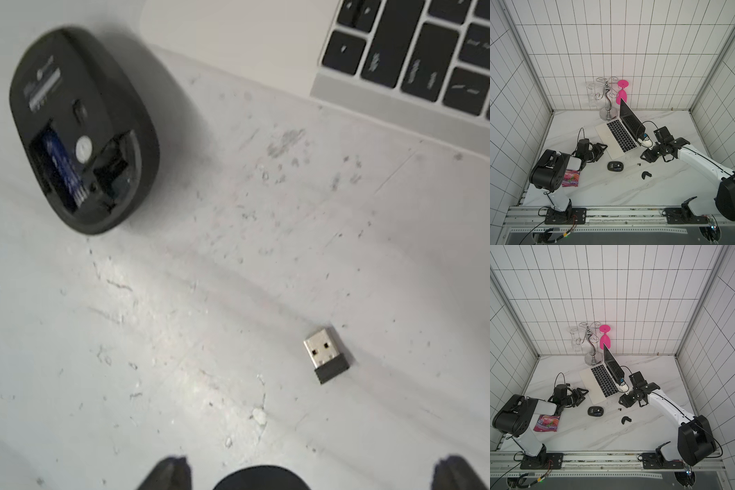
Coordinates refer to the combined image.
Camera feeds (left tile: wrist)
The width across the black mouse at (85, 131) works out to 6.3 cm.
